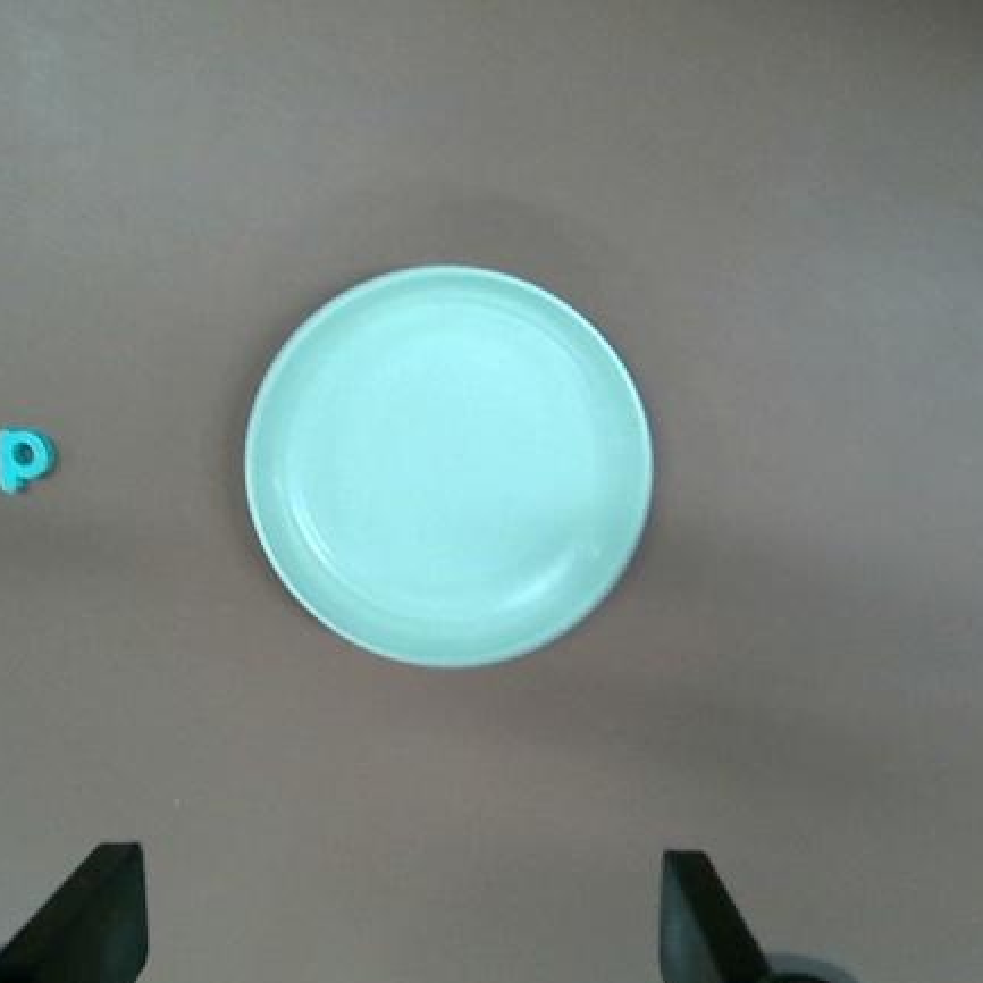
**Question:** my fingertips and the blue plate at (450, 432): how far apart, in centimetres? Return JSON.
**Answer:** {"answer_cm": 30.7}

